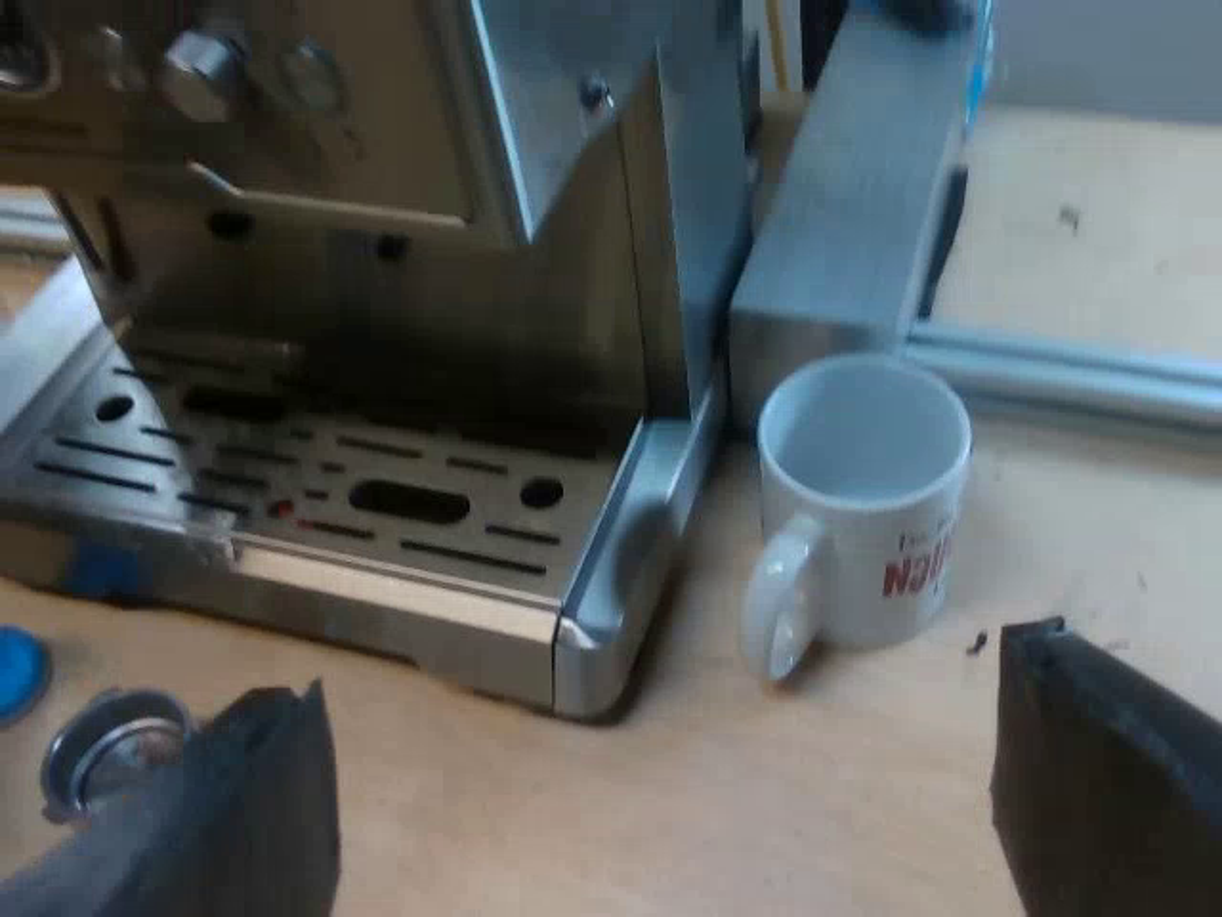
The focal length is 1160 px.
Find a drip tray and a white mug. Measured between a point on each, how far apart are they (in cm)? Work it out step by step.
Drip tray: pixel (193, 438), depth ~ 54.4 cm
White mug: pixel (863, 430), depth ~ 49.8 cm
Difference in the image plane ~ 30.2 cm
Depth difference = 54.4 - 49.8 = 4.6 cm
Straight-line distance = sqrt(difference in the image plane**2 + depth difference**2) = sqrt(30.2**2 + 4.6**2) = 30.5 cm
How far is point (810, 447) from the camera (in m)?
0.50
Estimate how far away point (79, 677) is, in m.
0.53
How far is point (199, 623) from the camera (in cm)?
54.5
